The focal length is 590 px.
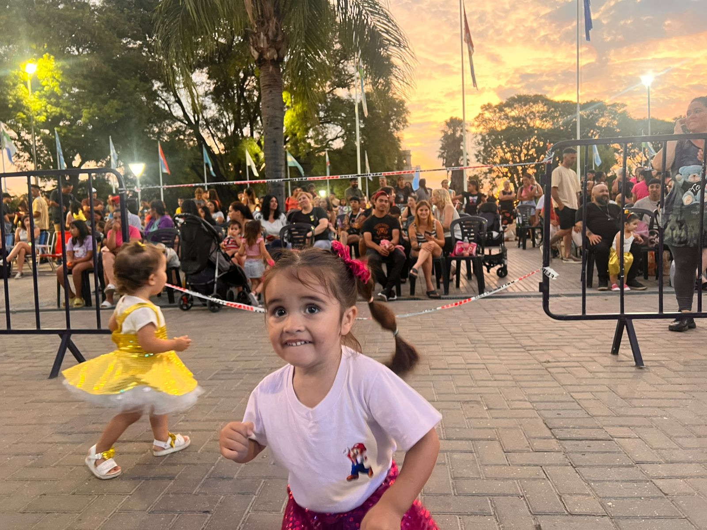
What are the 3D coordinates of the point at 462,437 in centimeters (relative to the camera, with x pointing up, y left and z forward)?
(-100, -63, 343)

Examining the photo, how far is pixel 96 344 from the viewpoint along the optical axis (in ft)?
21.2

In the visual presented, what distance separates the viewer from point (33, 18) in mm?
26984

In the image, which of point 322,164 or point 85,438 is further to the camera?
point 322,164

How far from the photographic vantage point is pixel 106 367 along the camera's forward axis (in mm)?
3240

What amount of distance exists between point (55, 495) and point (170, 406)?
26.3 inches

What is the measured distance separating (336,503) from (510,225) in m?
20.5

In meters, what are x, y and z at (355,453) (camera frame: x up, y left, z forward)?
(-0.55, 0.00, 1.73)

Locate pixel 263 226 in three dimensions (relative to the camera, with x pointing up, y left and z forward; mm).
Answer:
(648, 1515, 9898)

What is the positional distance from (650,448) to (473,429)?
3.14 feet

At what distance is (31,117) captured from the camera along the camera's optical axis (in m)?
26.6

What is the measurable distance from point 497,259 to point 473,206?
18.5ft

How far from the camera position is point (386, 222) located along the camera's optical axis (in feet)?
30.0

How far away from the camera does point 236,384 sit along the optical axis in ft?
15.3

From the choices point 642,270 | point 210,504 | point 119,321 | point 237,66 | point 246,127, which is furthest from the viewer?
point 246,127

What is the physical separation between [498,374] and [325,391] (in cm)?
324

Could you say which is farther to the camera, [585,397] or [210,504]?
[585,397]

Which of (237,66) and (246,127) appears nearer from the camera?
(237,66)

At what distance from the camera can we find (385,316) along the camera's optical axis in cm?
238

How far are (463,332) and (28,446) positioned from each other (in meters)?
4.29

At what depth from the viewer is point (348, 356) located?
73.3 inches

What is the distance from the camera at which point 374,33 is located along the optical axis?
1259cm

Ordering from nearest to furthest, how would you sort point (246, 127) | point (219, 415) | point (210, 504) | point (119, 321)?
point (210, 504) < point (119, 321) < point (219, 415) < point (246, 127)
